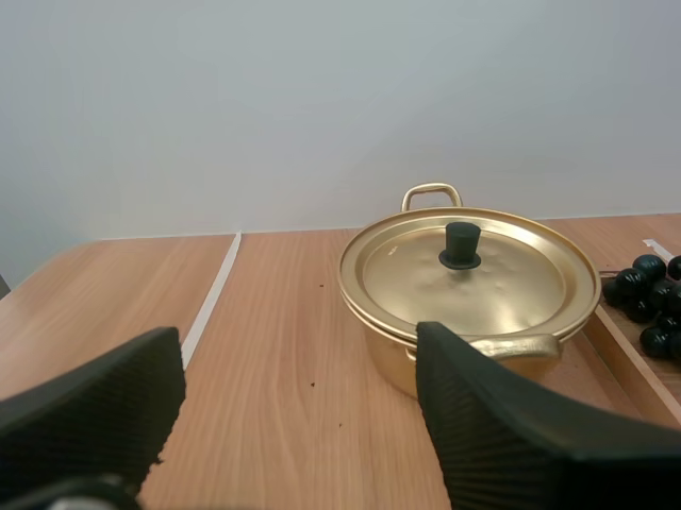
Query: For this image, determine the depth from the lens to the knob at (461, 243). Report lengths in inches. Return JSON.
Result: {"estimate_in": 10.6}
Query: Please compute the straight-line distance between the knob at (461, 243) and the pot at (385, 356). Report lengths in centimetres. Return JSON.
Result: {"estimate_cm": 8.8}
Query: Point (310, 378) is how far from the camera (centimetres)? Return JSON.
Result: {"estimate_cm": 30.2}
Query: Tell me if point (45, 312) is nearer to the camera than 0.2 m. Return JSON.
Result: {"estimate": false}
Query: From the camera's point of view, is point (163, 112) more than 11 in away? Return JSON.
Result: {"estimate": true}
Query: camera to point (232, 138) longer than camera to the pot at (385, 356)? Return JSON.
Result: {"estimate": true}
